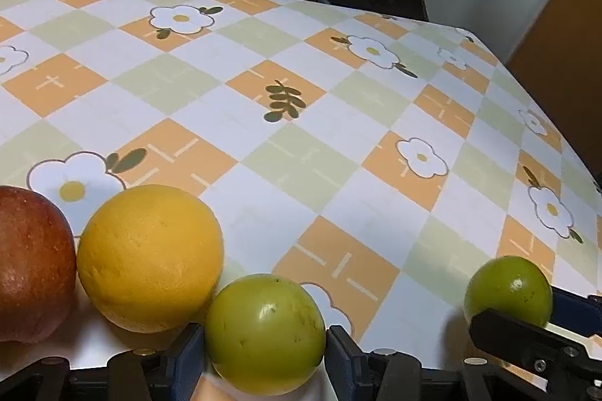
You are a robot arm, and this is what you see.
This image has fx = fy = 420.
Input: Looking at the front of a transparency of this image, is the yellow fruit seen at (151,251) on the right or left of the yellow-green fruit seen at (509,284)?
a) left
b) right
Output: a)
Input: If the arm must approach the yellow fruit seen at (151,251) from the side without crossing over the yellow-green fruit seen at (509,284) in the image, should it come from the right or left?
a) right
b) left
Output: b)
